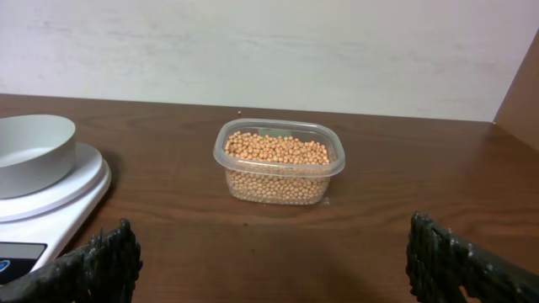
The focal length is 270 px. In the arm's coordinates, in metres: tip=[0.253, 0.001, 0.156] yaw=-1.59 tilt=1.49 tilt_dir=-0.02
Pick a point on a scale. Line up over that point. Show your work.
Scale: pixel (44, 215)
Going straight down, the gripper lands: below the image
Offset right in the image ≈ -0.227 m
Offset up in the image ≈ 0.146 m
Image right, in the arm's axes = (cos(yaw), sin(yaw)) = (cos(-1.59), sin(-1.59)) = (-0.019, -1.000)
Image up, in the arm's axes = (-sin(yaw), cos(yaw)) = (1.000, -0.019)
Move = offset right × image right + offset up × image up = -0.227 × (-0.019, -1.000) + 0.146 × (1.000, -0.019) = (0.150, 0.224) m
Target = tip + move = (0.253, 0.001) + (0.150, 0.224) = (0.403, 0.225) m
Length of the move = √(0.150² + 0.224²) = 0.270 m
Lined up before the move (within 0.02 m)? 0.270 ≥ 0.02, so no
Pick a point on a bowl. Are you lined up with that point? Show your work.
Bowl: pixel (36, 135)
Going straight down, the gripper lands: below the image
Offset right in the image ≈ -0.284 m
Offset up in the image ≈ 0.235 m
Image right, in the arm's axes = (cos(yaw), sin(yaw)) = (cos(-1.59), sin(-1.59)) = (-0.019, -1.000)
Image up, in the arm's axes = (-sin(yaw), cos(yaw)) = (1.000, -0.019)
Move = offset right × image right + offset up × image up = -0.284 × (-0.019, -1.000) + 0.235 × (1.000, -0.019) = (0.240, 0.280) m
Target = tip + move = (0.253, 0.001) + (0.240, 0.280) = (0.493, 0.281) m
Length of the move = √(0.240² + 0.280²) = 0.369 m
Lined up (within 0.02 m)? 0.369 ≥ 0.02, so no
